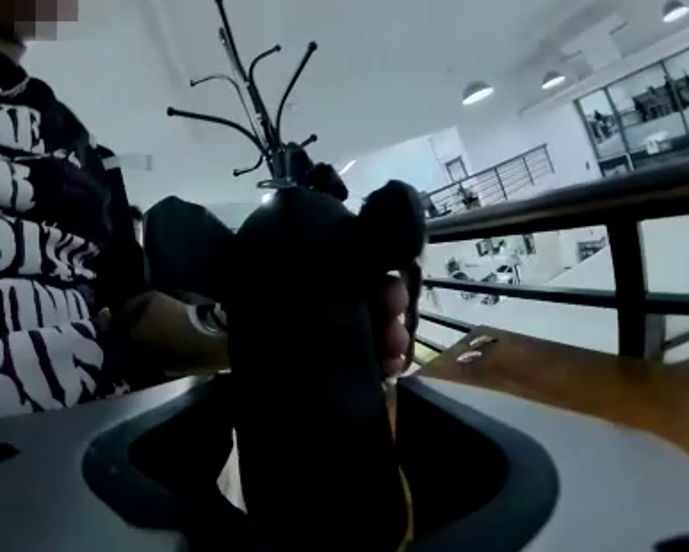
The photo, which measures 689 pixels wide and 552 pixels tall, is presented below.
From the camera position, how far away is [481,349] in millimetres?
549

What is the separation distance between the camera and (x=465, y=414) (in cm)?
8.0

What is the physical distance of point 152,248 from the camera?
0.09 meters

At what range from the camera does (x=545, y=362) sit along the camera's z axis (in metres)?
0.41

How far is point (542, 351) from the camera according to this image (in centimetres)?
44.4
